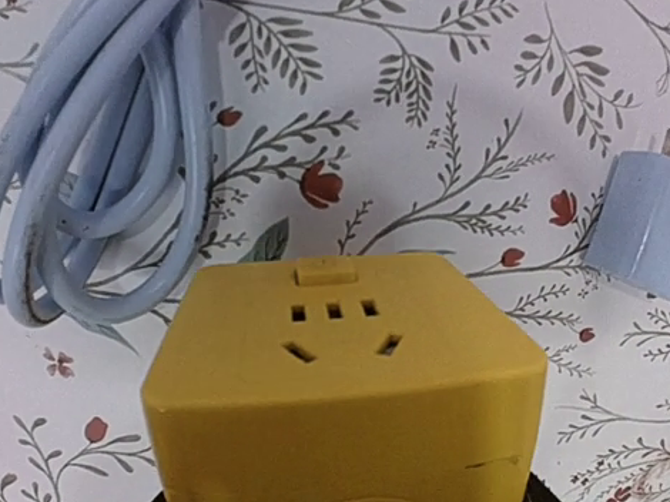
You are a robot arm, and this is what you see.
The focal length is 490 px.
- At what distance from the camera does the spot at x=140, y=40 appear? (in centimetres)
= 8.9
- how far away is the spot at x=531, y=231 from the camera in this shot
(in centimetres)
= 14.9
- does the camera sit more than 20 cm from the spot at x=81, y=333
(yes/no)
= no
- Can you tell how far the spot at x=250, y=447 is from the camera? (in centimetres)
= 6.1
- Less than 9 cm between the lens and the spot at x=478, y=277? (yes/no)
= no
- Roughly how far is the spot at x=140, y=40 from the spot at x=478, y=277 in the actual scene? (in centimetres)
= 11.7
